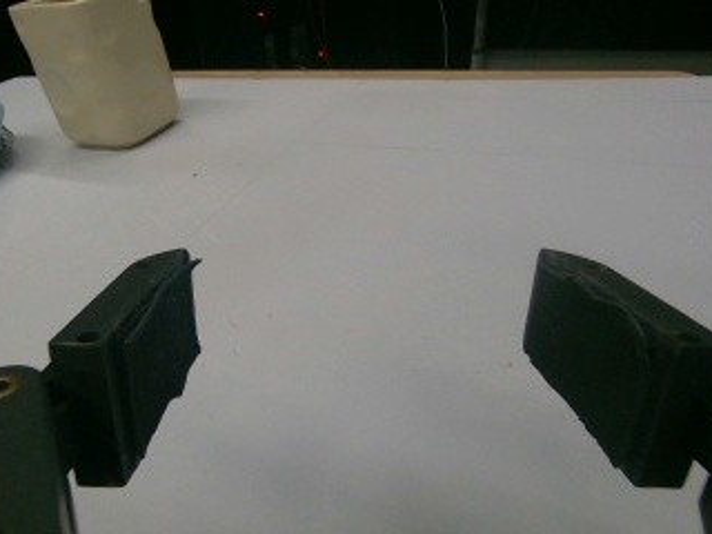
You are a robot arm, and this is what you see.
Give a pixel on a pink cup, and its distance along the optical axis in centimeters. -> Not visible
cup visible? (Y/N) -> Y
